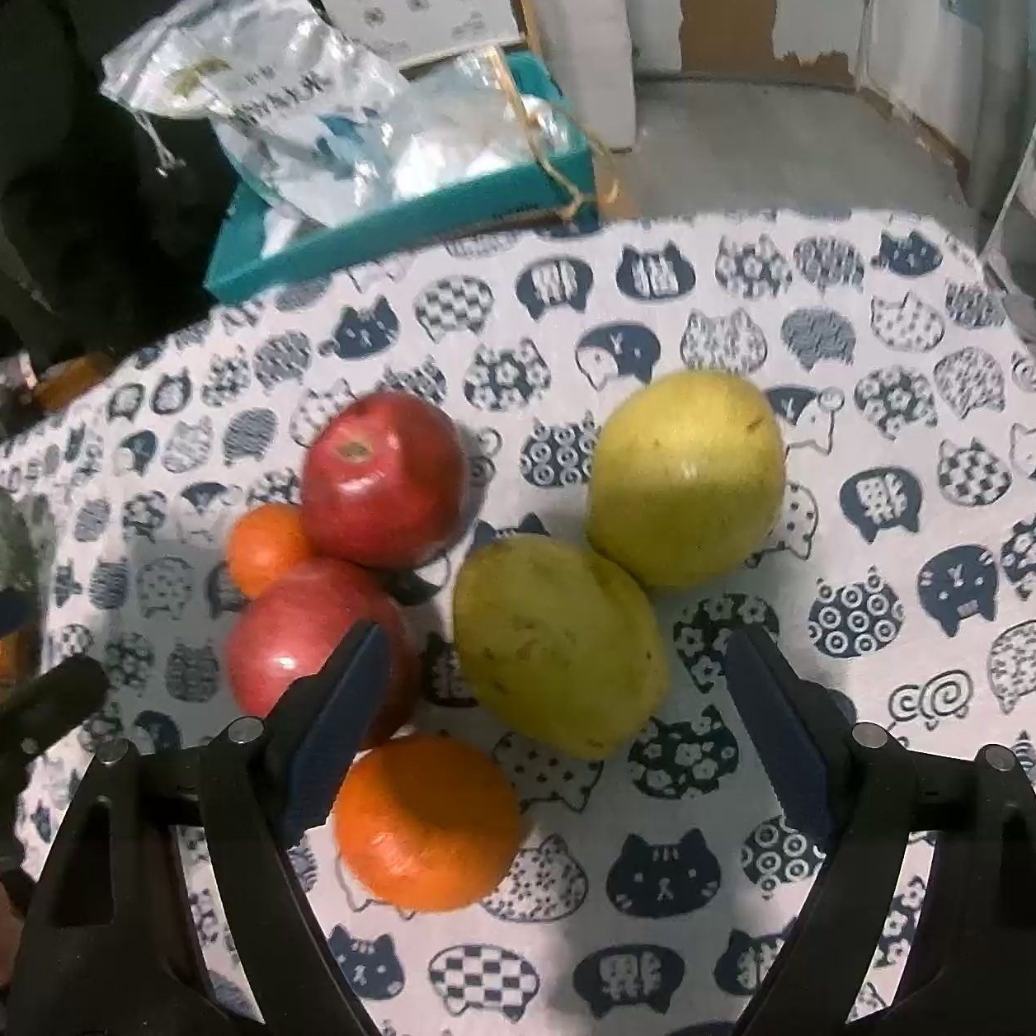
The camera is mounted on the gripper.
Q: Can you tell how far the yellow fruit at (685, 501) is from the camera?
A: 15.0 centimetres
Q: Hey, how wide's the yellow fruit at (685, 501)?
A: 6.3 centimetres
